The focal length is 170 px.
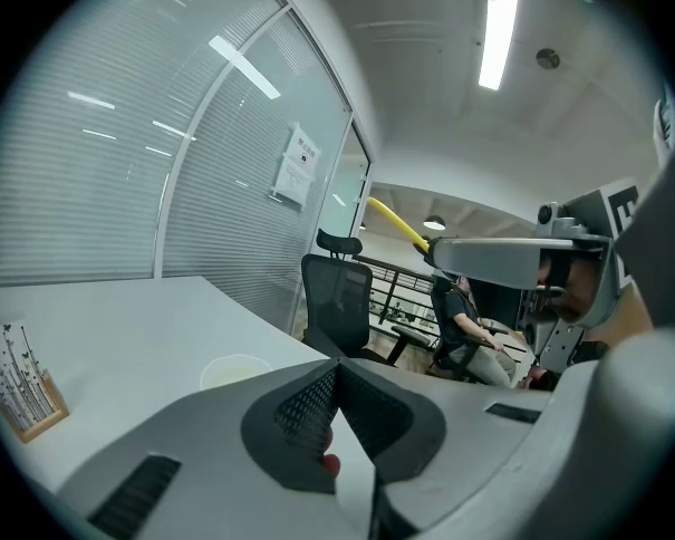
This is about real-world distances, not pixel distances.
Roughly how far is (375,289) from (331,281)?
5.619 feet

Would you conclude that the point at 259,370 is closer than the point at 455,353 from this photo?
Yes

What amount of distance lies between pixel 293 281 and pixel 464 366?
1580 mm

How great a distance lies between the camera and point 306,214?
51.48 inches

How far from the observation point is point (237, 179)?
720 mm

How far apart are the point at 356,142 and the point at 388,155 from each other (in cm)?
87.3

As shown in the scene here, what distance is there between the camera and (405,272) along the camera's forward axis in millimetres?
2377

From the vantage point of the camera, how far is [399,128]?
223.5 cm

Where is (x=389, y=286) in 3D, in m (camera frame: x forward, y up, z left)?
(2.705, -0.269, -0.869)

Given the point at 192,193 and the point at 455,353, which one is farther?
the point at 455,353

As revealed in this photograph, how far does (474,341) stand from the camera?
1003mm

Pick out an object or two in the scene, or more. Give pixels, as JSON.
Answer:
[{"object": "knife", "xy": [395, 223]}]

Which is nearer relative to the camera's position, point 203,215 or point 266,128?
point 203,215

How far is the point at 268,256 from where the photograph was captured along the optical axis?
108.7 centimetres

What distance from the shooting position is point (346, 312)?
1.030m

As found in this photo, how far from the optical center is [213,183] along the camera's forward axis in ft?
2.046

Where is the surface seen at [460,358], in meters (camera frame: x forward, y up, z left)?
(1.092, -0.728, -1.003)

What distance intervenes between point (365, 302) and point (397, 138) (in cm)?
273.4
